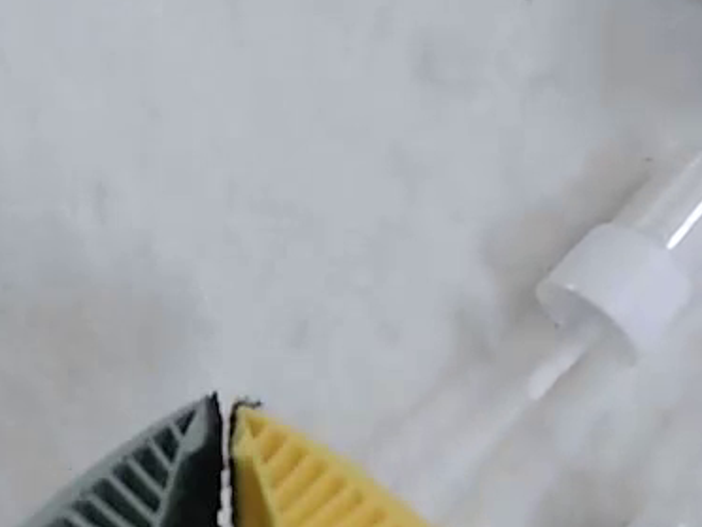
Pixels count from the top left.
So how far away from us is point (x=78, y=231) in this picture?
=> Approx. 18 cm.
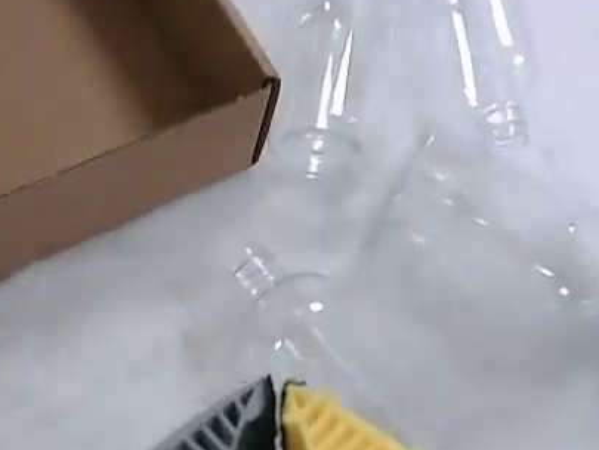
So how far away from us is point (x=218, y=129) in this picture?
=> Approx. 22 cm.
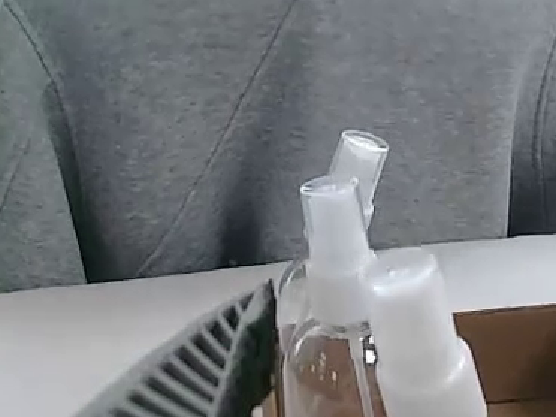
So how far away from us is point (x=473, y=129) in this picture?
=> Approx. 47 cm.
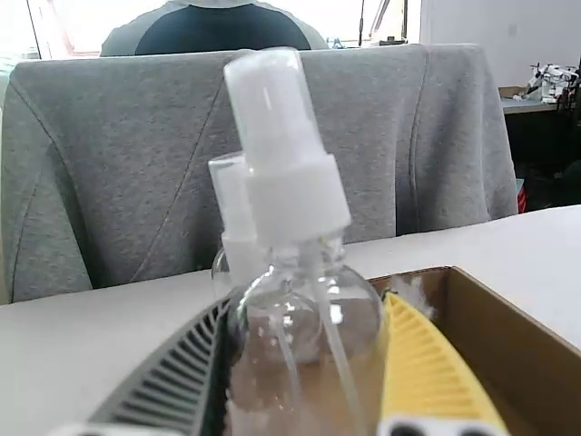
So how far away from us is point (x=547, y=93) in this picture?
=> Approx. 180 cm.
